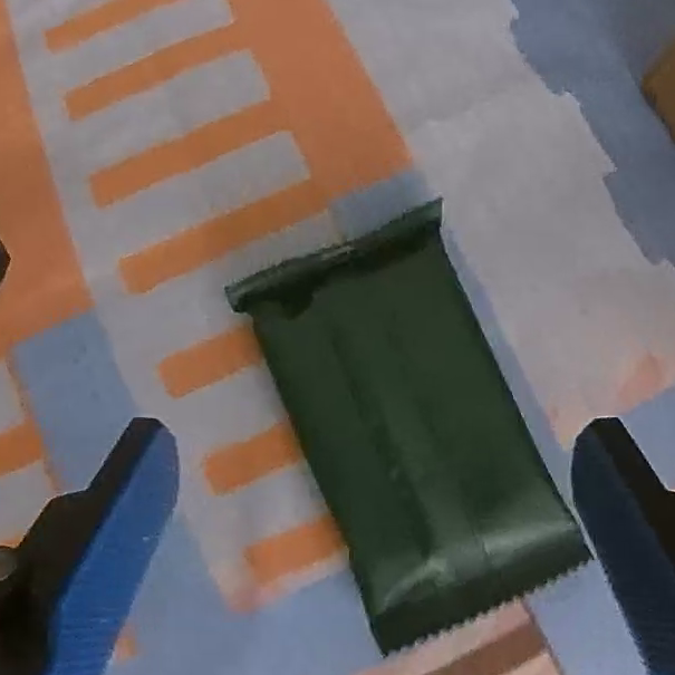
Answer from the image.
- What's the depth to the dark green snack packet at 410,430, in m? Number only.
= 0.143
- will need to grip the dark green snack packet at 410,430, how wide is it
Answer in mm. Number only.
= 47
